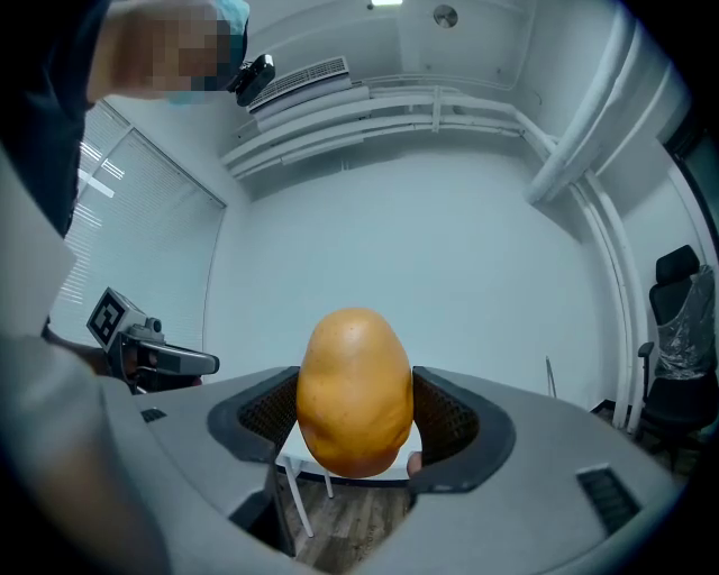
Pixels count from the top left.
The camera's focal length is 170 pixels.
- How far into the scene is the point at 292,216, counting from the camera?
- approx. 1.48 m
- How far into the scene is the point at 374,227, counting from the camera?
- approx. 1.27 m
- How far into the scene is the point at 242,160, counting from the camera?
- approx. 1.31 m
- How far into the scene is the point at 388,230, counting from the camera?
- approx. 1.24 m
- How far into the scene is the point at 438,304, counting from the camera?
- approx. 1.03 m
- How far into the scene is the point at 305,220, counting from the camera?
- approx. 1.43 m
